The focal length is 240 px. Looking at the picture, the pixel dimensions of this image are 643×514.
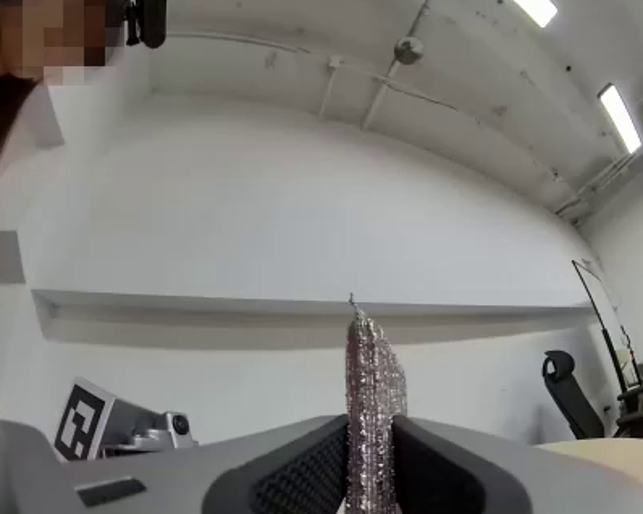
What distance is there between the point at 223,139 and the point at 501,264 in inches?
80.63

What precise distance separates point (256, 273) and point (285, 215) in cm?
35.3

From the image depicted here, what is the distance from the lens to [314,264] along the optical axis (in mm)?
1069

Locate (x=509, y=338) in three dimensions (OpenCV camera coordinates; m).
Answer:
(1.291, 0.552, 1.300)

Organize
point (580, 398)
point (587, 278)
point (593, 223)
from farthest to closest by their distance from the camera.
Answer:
point (593, 223), point (587, 278), point (580, 398)

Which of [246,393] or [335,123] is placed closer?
[246,393]

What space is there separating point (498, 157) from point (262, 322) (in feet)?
9.01

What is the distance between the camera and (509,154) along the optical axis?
6.758ft

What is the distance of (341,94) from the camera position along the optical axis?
5.696 feet

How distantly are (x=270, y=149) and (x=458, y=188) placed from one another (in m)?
1.57

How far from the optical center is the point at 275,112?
175.6 centimetres

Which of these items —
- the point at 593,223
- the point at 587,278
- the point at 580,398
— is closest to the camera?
the point at 580,398

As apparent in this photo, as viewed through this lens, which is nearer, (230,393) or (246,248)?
(230,393)

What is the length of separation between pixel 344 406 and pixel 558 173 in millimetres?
3368

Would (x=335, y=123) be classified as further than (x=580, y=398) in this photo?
Yes

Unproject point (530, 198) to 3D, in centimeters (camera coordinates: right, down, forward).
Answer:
(274.5, -89.2, 250.7)

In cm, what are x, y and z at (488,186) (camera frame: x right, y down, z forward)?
(175.9, -81.7, 220.8)

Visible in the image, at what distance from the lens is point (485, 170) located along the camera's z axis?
2.27m

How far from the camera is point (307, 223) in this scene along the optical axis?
1.20 m

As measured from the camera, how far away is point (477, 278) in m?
1.31

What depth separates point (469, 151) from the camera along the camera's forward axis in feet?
6.91

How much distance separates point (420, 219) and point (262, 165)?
100.7 centimetres

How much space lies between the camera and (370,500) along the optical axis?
0.222 feet
